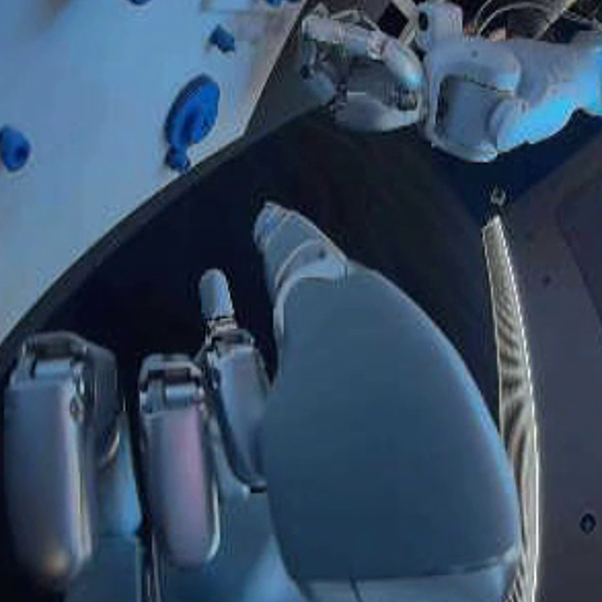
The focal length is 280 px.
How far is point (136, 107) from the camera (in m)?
0.157
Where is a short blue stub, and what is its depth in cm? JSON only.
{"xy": [192, 114], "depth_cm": 20.4}
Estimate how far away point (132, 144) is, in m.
0.179
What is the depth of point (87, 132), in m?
0.131
